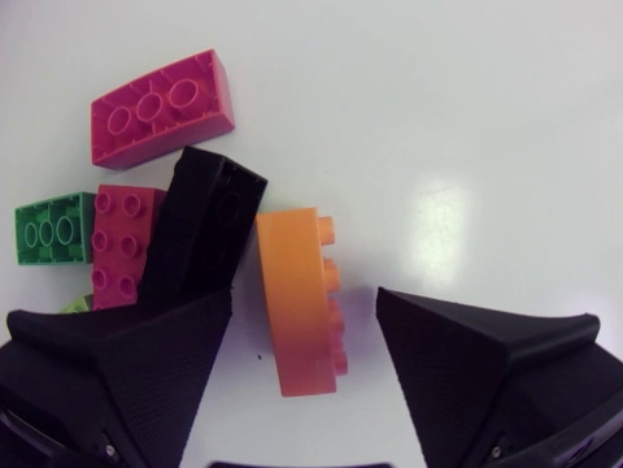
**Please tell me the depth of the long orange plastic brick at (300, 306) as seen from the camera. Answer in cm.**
It's 9.0 cm away.

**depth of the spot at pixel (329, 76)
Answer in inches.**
Its depth is about 4.6 in.

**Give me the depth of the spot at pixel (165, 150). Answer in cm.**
About 11.3 cm.

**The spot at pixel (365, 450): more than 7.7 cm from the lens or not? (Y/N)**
Y.

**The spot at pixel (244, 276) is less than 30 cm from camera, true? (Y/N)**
Y.

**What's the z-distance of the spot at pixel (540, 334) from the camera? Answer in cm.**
It's 4.7 cm away.

